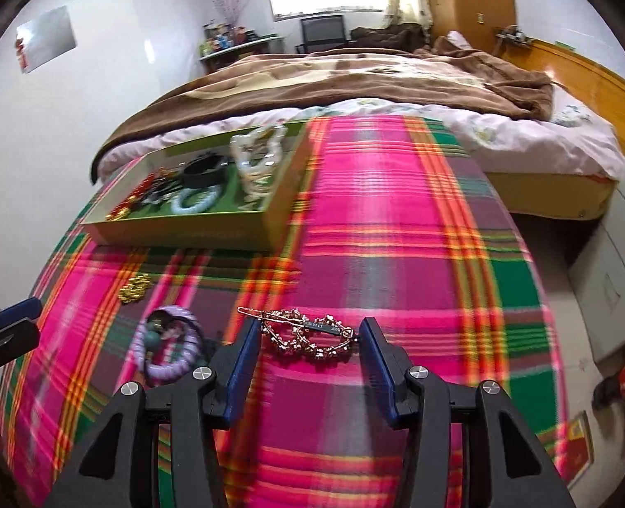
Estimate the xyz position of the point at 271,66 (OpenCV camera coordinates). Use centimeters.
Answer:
(-18.9, -88.9, 95.4)

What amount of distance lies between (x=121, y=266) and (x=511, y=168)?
0.72 metres

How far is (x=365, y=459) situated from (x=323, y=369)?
50mm

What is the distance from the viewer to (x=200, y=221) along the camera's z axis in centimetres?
15.9

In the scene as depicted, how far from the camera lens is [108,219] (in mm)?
233

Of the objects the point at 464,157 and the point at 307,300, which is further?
the point at 464,157

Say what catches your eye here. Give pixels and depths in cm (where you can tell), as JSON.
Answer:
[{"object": "rhinestone hair clip", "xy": [309, 334], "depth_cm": 12.7}, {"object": "plaid tablecloth", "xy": [392, 252], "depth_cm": 15.7}, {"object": "small gold chain", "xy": [133, 288]}, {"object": "purple coil hair tie", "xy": [165, 350]}]

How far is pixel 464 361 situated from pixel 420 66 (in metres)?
1.29

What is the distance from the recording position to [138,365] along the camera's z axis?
0.395 feet

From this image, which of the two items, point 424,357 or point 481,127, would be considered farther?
point 481,127

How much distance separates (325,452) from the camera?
3.48 inches

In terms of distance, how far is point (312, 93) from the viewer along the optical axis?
23.18 inches

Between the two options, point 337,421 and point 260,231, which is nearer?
point 337,421

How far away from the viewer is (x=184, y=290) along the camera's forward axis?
161 mm

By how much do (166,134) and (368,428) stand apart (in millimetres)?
747

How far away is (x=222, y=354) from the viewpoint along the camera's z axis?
0.283 ft

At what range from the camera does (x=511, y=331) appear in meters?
0.11

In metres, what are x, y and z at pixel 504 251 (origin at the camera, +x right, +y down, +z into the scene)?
(0.136, -0.003, 0.142)
